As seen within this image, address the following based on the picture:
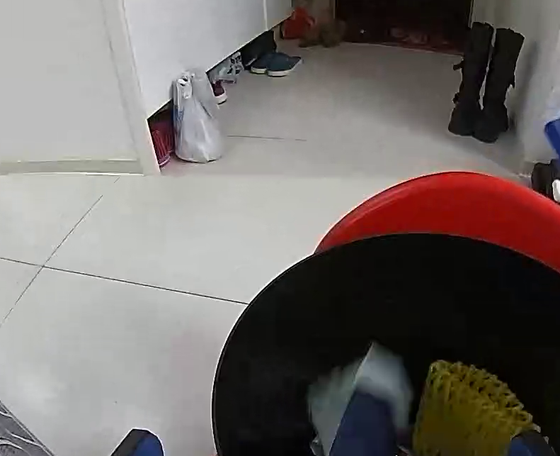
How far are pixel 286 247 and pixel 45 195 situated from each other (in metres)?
0.966

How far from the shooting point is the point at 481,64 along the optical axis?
1346mm

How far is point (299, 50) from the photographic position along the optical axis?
2391mm

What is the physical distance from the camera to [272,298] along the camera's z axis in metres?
0.222

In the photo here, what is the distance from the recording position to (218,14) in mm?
1613

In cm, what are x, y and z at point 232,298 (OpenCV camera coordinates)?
(-10.9, 15.9, 98.7)

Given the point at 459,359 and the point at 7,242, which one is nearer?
the point at 459,359

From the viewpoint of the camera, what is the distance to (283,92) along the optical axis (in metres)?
1.893

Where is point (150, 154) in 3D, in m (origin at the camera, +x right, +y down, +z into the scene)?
(-0.430, -0.254, 1.404)

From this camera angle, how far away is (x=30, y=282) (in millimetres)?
1108

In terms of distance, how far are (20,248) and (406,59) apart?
2049mm

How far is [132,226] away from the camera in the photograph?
1238 millimetres

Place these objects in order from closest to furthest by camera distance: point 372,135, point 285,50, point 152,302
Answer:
1. point 152,302
2. point 372,135
3. point 285,50

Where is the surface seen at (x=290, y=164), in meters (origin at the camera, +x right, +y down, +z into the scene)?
(0.032, -0.207, 1.410)

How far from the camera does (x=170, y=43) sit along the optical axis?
54.02 inches

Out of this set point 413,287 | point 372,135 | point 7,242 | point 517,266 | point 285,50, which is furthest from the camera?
point 285,50

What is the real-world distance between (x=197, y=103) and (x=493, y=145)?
105.3 cm

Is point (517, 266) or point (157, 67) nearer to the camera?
point (517, 266)

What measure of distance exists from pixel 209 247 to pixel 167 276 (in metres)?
0.135

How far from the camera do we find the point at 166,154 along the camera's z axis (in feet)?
4.853

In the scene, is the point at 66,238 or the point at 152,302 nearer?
the point at 152,302

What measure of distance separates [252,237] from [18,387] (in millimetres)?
702

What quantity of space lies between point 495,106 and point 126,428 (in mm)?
1519
